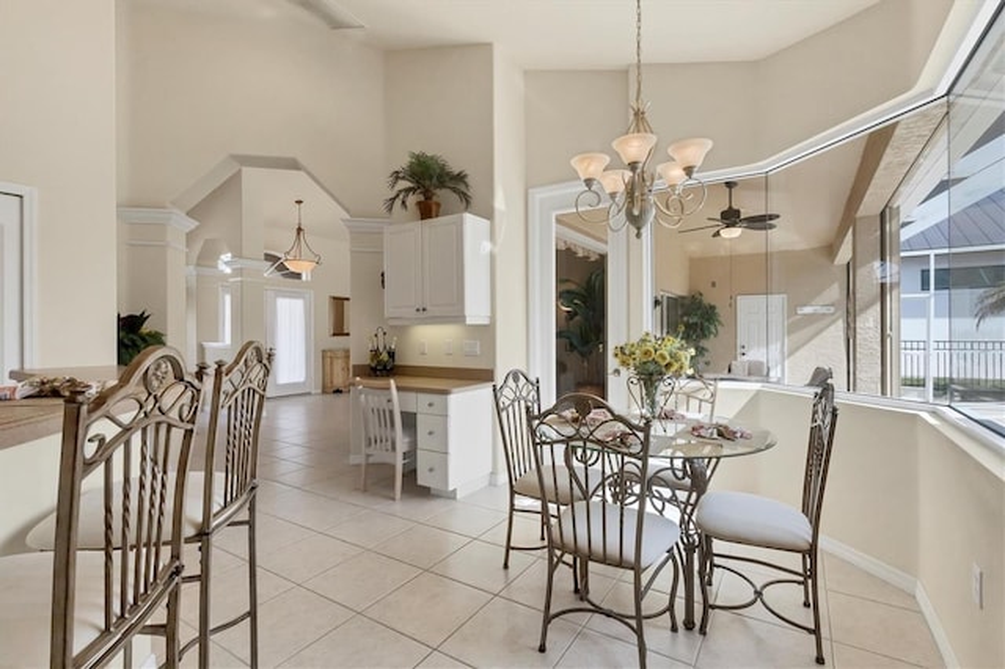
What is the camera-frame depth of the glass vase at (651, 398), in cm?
252.3
